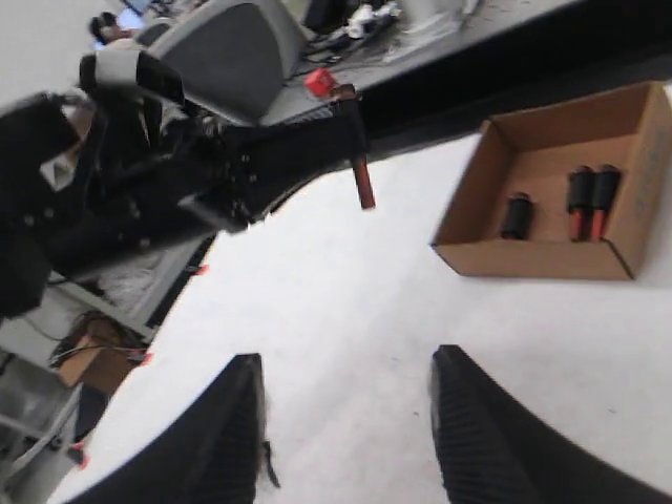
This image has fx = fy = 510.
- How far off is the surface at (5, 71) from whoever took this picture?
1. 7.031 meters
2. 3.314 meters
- 2
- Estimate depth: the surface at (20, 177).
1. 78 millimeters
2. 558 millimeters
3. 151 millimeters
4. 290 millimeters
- 4
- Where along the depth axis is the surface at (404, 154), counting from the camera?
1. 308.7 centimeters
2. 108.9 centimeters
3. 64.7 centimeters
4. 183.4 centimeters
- 3
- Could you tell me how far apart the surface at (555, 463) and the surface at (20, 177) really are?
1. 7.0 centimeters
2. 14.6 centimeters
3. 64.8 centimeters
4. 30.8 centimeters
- 4
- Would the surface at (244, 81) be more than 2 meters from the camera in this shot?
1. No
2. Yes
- 1
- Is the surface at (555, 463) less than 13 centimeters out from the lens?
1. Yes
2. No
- 1
